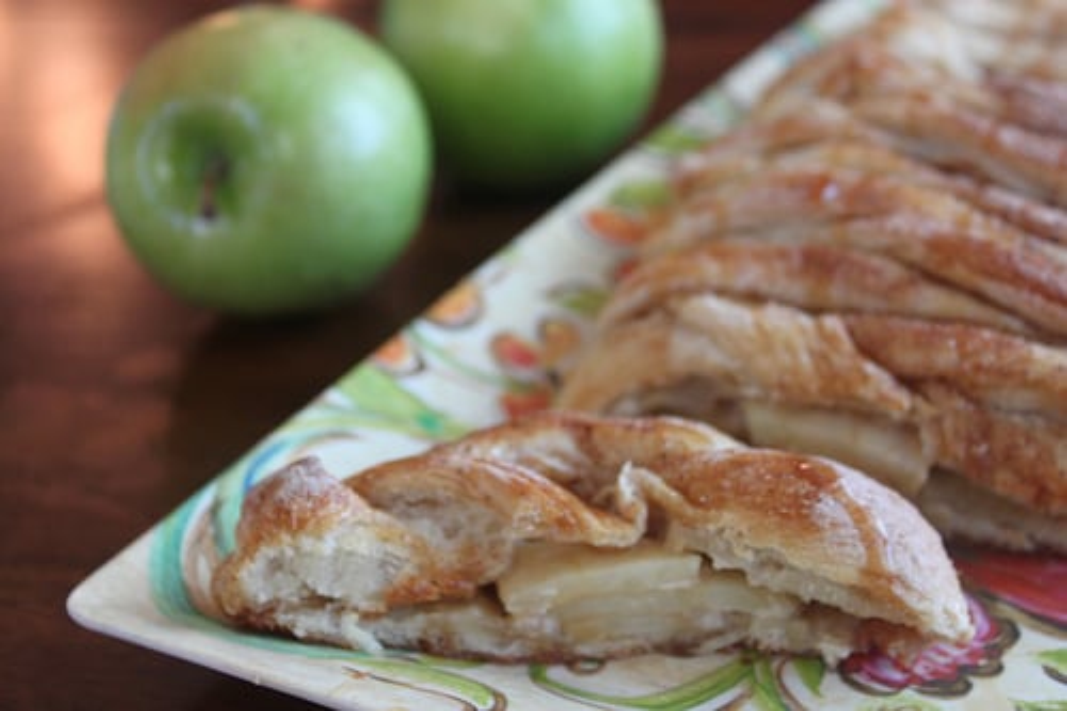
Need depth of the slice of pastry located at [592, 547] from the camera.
40.8 centimeters from the camera.

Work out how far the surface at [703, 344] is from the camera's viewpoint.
I'd estimate 46.4 centimeters.

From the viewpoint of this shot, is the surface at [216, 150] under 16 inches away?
no

